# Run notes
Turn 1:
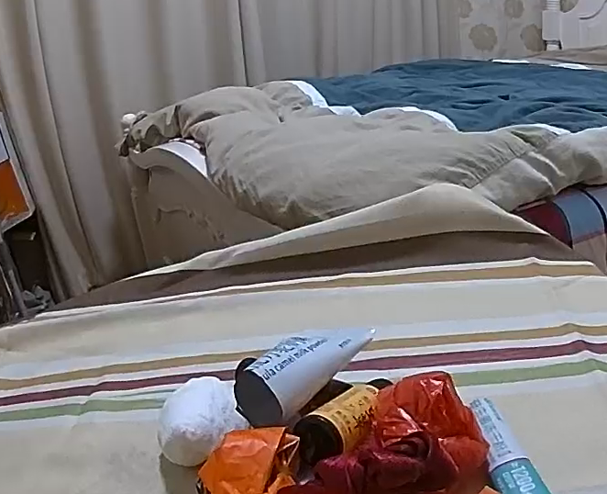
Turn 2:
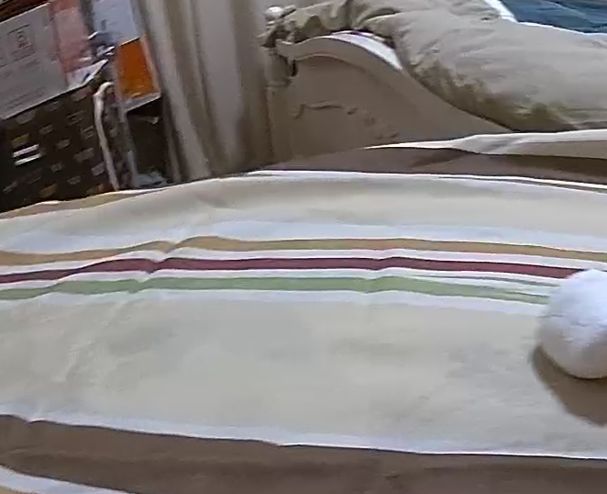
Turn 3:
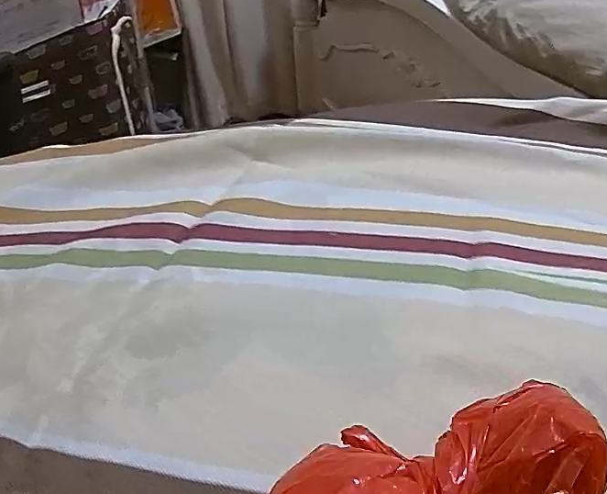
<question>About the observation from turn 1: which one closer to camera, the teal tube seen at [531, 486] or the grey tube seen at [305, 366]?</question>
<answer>teal tube</answer>
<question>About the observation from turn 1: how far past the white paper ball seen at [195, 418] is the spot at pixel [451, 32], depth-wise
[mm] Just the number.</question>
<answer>2240</answer>
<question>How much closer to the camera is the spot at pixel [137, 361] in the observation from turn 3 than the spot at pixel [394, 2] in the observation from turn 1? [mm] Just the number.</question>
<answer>2109</answer>
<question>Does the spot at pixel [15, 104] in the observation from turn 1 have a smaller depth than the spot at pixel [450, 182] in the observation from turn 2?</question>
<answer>No</answer>
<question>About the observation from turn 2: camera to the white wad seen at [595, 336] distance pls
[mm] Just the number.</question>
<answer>171</answer>
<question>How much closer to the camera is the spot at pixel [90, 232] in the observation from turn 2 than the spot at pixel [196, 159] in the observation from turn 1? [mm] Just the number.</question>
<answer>610</answer>
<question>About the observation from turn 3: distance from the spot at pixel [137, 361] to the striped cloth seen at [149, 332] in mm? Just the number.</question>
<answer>15</answer>
